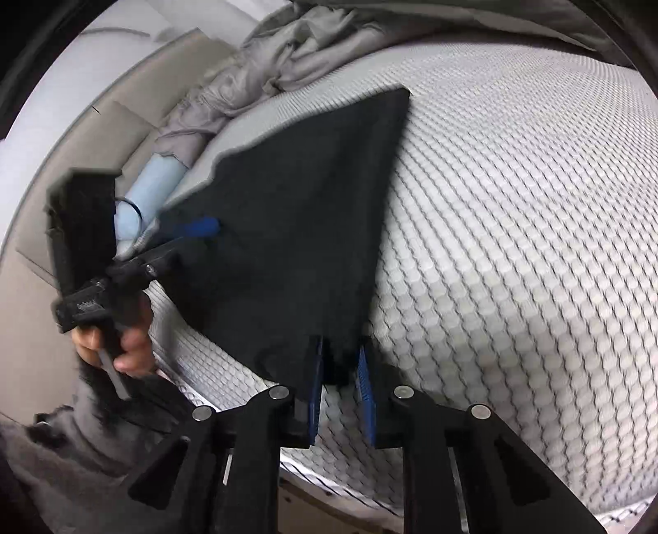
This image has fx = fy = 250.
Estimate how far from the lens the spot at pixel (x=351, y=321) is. The camera is 15 centimeters from the spot at pixel (x=351, y=321).
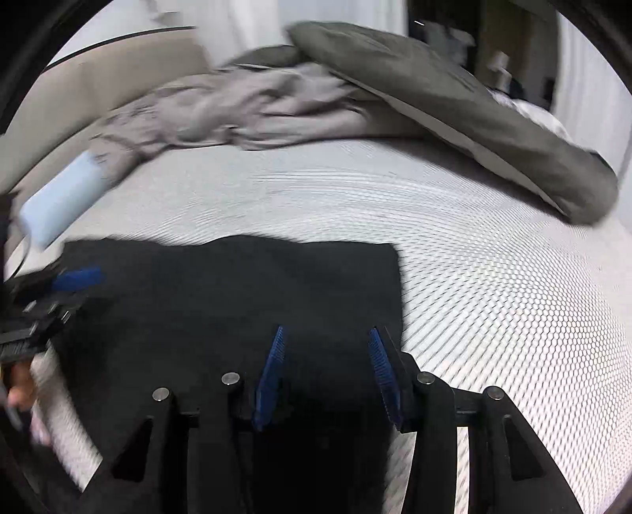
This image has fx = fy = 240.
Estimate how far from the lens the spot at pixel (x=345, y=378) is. The camera is 14 centimeters from the spot at pixel (x=345, y=378).
